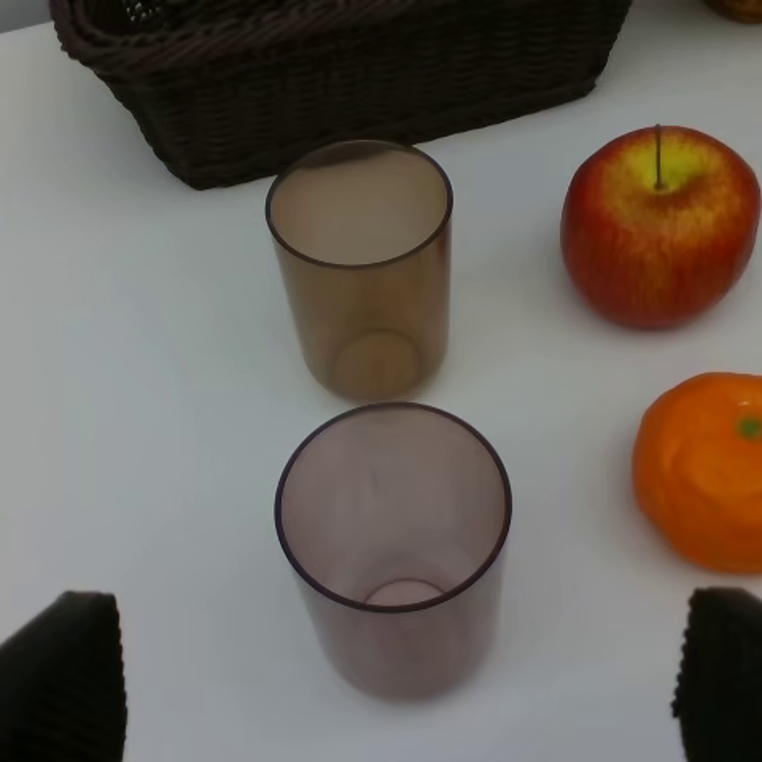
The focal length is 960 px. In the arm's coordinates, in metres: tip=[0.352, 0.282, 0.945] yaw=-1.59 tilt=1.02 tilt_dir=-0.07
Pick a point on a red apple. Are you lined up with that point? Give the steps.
Red apple: at (657, 226)
Spot straight below the gripper: below the image
Error right in the image ≈ 0.128 m
Error up in the image ≈ 0.239 m
Image right, in the arm's axes = (cos(yaw), sin(yaw)) = (cos(-1.59), sin(-1.59)) = (-0.019, -1.000)
Image up, in the arm's axes = (-sin(yaw), cos(yaw)) = (1.000, -0.019)
Move = error right × image right + error up × image up = 0.128 × (-0.019, -1.000) + 0.239 × (1.000, -0.019) = (0.237, -0.133) m
Goal = tip + move = (0.352, 0.282) + (0.237, -0.133) = (0.589, 0.149) m
Distance to move = √(0.237² + (-0.133)²) = 0.272 m
Lined up (within 0.02 m)? 0.272 ≥ 0.02, so no
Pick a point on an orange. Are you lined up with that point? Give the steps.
Orange: at (742, 470)
Spot straight below the gripper: below the image
Error right in the image ≈ 0.143 m
Error up in the image ≈ 0.130 m
Image right, in the arm's axes = (cos(yaw), sin(yaw)) = (cos(-1.59), sin(-1.59)) = (-0.019, -1.000)
Image up, in the arm's axes = (-sin(yaw), cos(yaw)) = (1.000, -0.019)
Move = error right × image right + error up × image up = 0.143 × (-0.019, -1.000) + 0.130 × (1.000, -0.019) = (0.127, -0.145) m
Goal = tip + move = (0.352, 0.282) + (0.127, -0.145) = (0.479, 0.137) m
Distance to move = √(0.127² + (-0.145)²) = 0.193 m
Lined up (within 0.02 m)? 0.193 ≥ 0.02, so no
